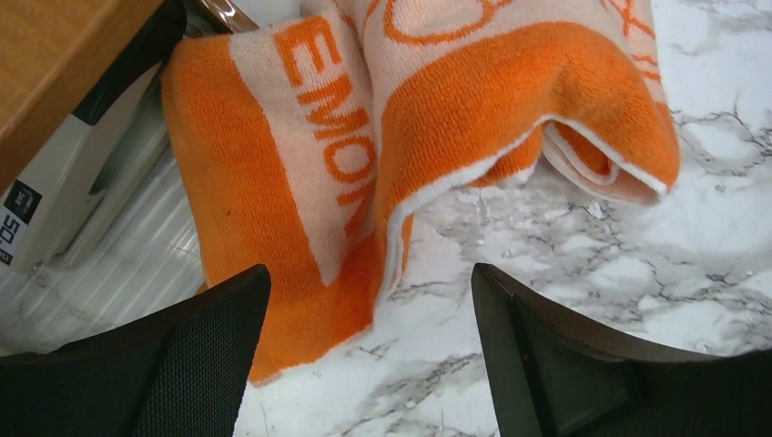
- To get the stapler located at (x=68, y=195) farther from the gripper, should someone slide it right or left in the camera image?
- Left
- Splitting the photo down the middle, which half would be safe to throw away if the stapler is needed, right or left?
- Right
